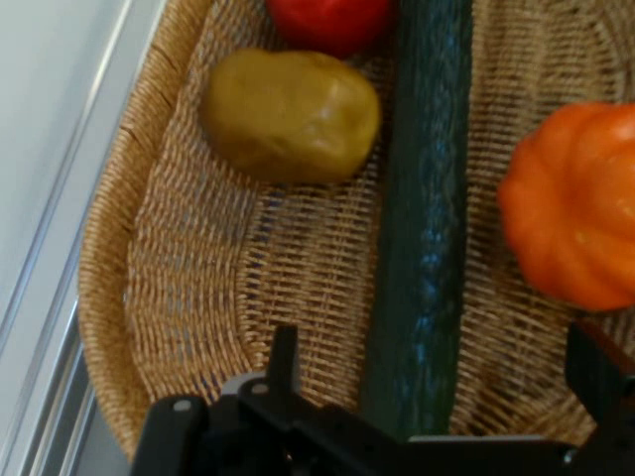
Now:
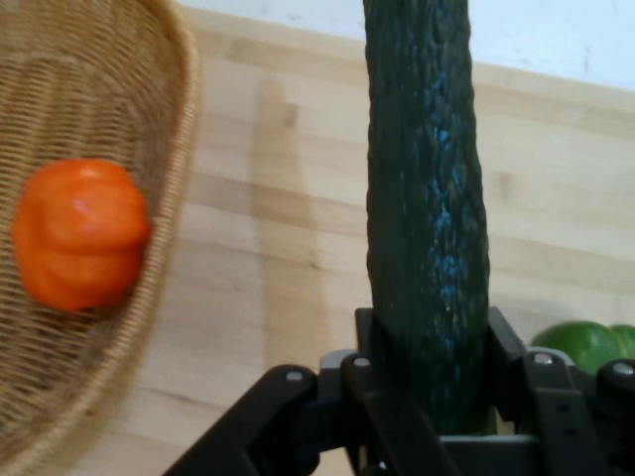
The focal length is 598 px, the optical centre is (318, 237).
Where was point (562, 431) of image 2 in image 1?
on the gripper
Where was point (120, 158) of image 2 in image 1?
[594, 95]
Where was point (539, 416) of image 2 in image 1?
on the gripper
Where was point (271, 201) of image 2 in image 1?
out of view
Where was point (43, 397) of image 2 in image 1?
[532, 406]
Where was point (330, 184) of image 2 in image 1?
out of view
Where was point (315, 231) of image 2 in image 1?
out of view
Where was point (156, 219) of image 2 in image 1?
out of view
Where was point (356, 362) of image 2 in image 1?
on the gripper
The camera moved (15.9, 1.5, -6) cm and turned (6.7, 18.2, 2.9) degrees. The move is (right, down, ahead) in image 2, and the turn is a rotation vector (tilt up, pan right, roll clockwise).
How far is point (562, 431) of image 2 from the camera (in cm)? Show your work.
In image 1: it moves with the camera, so can't triangulate
Depth by eye ≈ 10.2 cm
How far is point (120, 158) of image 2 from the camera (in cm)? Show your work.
In image 1: (594, 95)
Lens distortion: small
Corrected for the turn = (594, 95) rotated by (-6.7, -18.2, -2.9) degrees = (379, 169)
Parallax in x = 379 − 120 = 259 px
Pixels from centre = 379 − 318 = 61 px
Depth = (focal length × move right − pixels from centre × move ahead) / parallax = (598 × 15.9 − 61 × (-6)) / 259 = (9508.2 − (-366)) / 259 = 9874.2 / 259 = 38.1 cm
